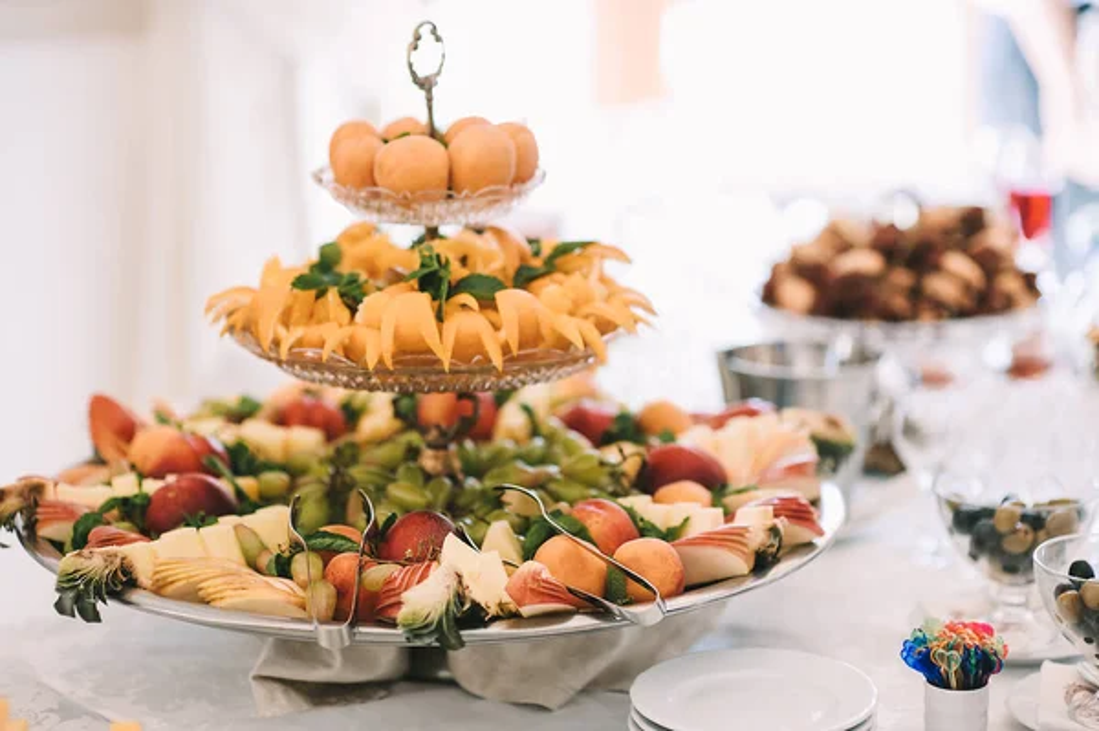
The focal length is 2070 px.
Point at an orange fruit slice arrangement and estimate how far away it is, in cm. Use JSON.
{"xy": [435, 301], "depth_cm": 157.6}
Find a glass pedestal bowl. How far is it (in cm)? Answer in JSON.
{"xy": [1010, 543], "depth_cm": 162.3}
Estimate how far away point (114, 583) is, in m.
1.498
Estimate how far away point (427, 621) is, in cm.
141.0
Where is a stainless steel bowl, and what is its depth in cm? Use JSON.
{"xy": [808, 381], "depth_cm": 199.8}
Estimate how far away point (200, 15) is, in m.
2.737
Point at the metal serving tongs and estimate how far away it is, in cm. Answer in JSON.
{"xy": [605, 605], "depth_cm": 143.9}
